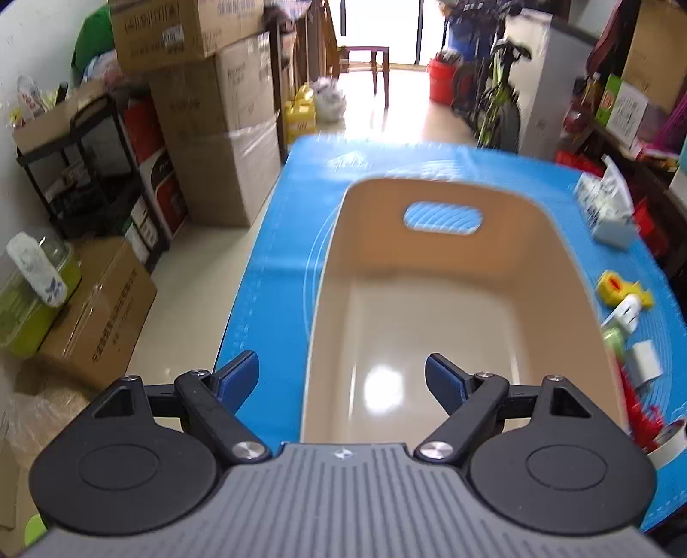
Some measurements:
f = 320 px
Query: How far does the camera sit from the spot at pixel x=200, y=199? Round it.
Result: 100 centimetres
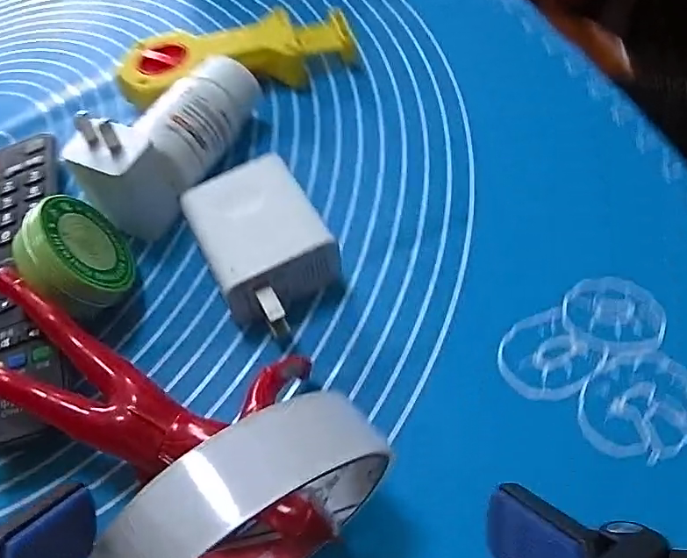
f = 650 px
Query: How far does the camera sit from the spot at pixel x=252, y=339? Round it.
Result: 24 centimetres
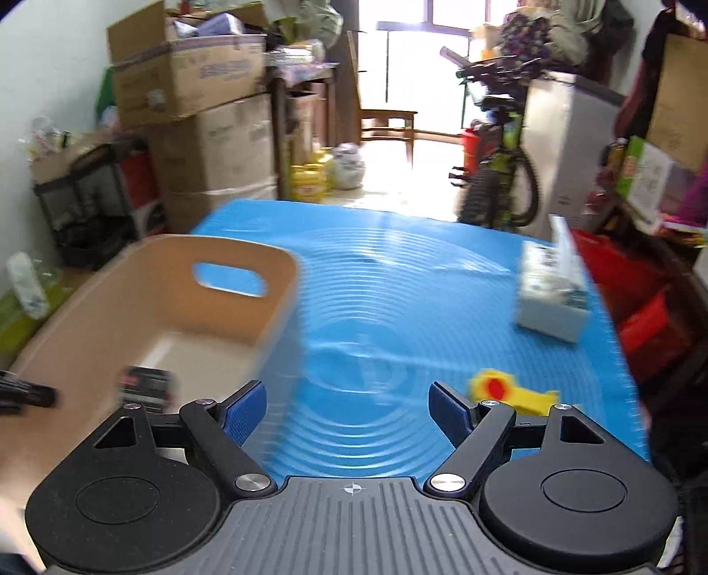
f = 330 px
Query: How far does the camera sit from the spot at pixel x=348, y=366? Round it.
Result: 32 centimetres
